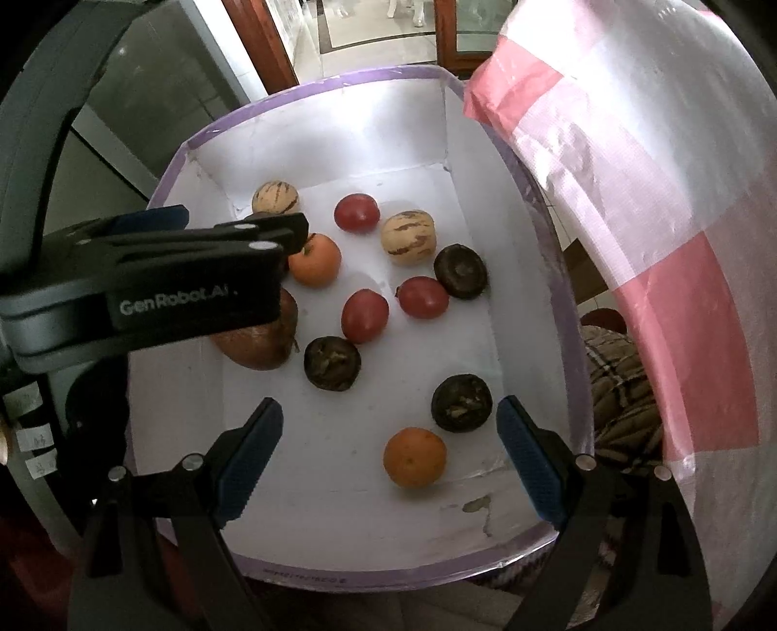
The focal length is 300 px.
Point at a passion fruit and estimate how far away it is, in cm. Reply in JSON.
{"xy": [461, 402], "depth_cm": 18.2}
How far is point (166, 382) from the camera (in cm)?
16.8
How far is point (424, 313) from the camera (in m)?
0.204
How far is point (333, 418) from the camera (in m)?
0.208
